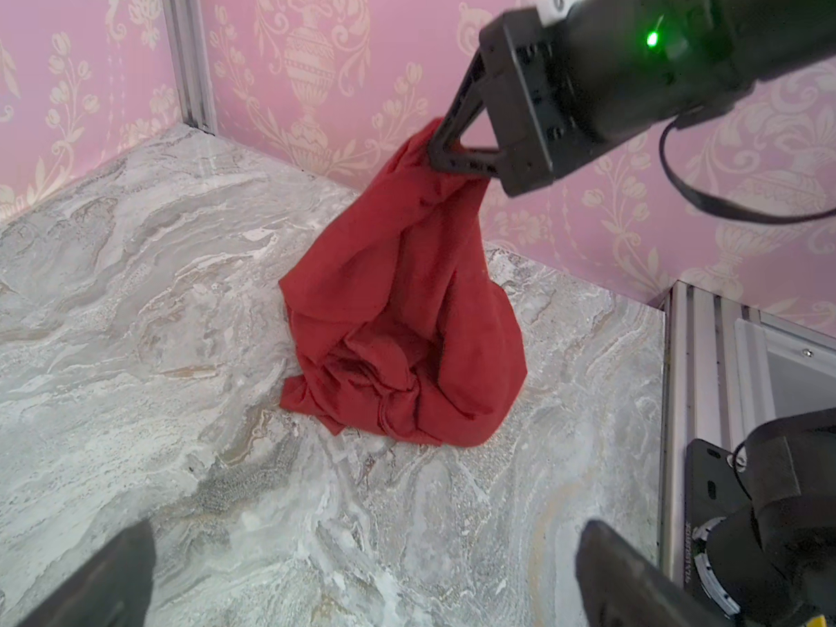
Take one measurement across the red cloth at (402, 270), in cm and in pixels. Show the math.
True size ~ 22.2 cm
Edges: (402, 148), (403, 440)
Apparent size = sqrt((403 - 402)**2 + (440 - 148)**2) = 292 px
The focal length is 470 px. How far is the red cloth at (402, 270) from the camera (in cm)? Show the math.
Distance from the camera = focal length * true size / apparent size = 470 * 22.2 / 292 = 35.7 cm
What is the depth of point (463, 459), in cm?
38.8
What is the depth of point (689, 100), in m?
0.170
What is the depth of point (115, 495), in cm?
34.7
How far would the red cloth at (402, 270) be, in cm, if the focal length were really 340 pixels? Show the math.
Distance from the camera = focal length * true size / apparent size = 340 * 22.2 / 292 = 25.8 cm
